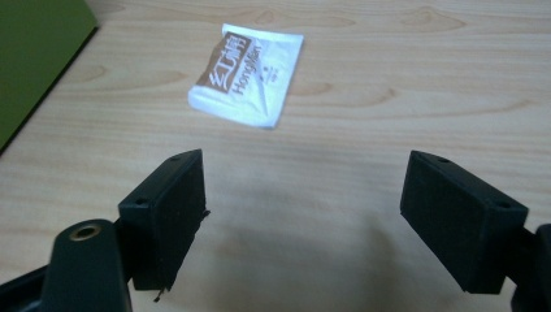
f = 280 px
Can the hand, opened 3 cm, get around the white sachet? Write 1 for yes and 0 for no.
0
